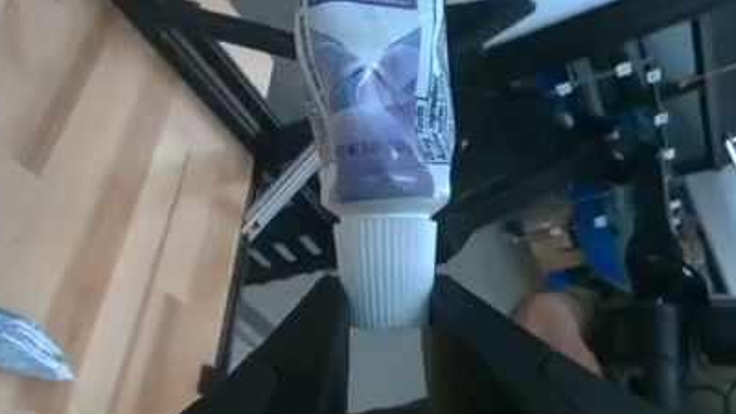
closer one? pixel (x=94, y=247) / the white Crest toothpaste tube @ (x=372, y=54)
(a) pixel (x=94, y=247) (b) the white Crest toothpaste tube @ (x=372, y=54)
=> b
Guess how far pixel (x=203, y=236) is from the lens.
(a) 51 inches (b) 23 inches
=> b
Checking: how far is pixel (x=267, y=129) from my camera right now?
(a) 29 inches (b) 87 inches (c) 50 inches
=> a
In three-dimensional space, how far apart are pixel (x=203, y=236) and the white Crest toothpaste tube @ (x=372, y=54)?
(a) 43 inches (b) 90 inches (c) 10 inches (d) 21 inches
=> d
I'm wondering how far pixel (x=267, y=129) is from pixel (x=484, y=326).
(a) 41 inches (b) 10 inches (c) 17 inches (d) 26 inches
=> d
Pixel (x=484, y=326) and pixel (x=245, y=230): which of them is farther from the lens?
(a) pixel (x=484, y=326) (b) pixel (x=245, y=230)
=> b
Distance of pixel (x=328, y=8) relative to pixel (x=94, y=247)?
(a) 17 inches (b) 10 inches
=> a
